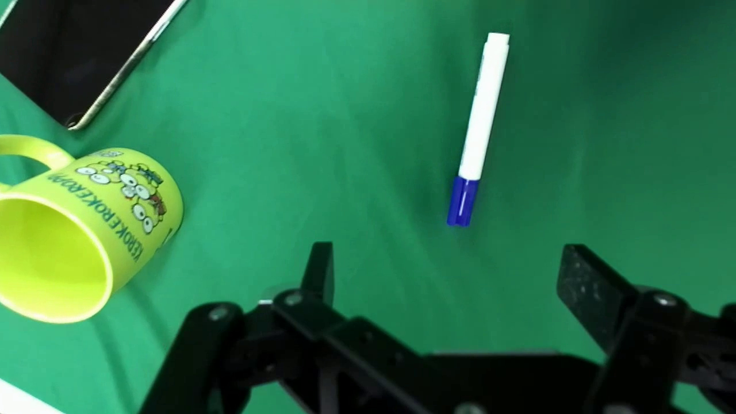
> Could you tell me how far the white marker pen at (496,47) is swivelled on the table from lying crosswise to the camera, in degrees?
82 deg
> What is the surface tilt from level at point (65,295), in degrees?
79 deg
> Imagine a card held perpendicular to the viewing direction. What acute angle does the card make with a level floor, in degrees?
24 deg
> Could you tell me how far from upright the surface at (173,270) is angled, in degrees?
90 deg
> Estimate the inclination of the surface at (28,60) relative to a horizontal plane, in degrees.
0 deg
